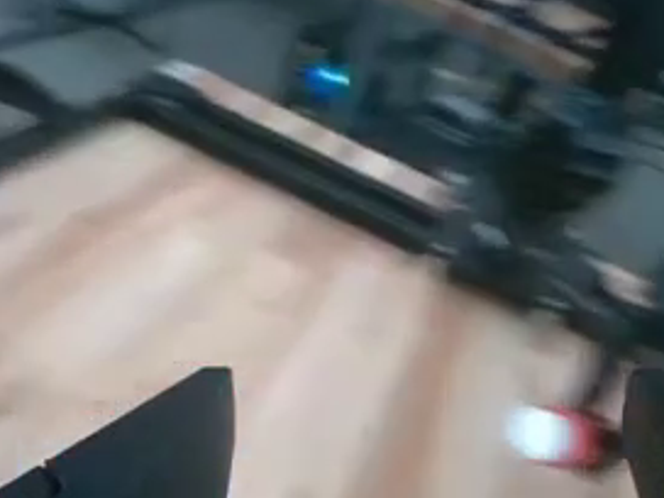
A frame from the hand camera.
Q1. camera to pixel (135, 54) longer than camera to pixel (67, 408)? True or false?
A1. True.

Q2. Can you tell how far pixel (645, 35) is from the camera?
A2. Around 568 mm.

Q3. Depth reading at pixel (362, 294)?
A3. Around 615 mm.

Q4. When you look at this photo, can you tell me which of the two, pixel (301, 1) or pixel (325, 296), is positioned farther away from the camera that took it?
A4. Pixel (301, 1).

Q5. I'd like to know the distance between pixel (325, 296) and pixel (67, 408).
A5. Around 227 mm.

